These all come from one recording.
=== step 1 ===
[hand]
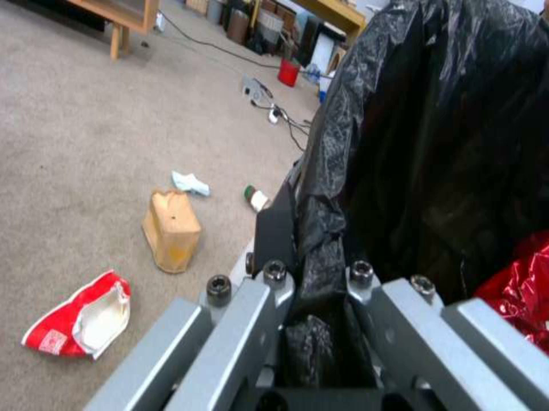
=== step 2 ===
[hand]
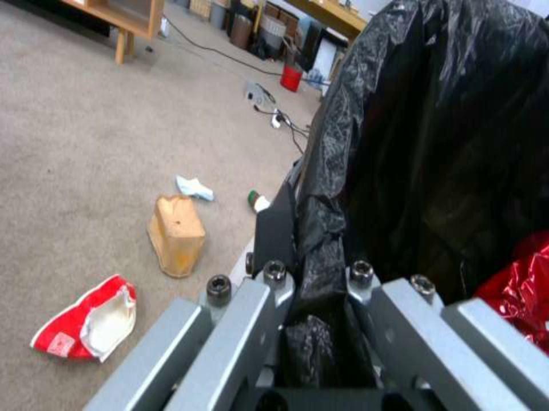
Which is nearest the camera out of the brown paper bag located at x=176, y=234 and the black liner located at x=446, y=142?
black liner
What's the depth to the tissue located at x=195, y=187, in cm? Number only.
90.1
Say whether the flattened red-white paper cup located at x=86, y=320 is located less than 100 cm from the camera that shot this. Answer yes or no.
yes
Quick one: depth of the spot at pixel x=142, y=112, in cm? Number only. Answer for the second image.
117.6
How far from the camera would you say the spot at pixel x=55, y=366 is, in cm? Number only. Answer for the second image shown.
44.5
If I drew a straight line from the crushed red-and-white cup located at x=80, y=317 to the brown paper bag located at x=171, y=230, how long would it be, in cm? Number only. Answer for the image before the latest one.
22.9
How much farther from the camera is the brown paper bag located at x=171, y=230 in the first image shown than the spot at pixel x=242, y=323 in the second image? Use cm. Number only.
56.3
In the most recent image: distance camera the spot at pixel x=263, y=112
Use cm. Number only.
184.6
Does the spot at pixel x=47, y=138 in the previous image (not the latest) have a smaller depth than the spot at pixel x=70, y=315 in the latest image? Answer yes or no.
no
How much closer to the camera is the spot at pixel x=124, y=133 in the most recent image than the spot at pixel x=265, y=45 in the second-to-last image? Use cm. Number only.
250.8
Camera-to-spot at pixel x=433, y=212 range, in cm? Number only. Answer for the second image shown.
21.4
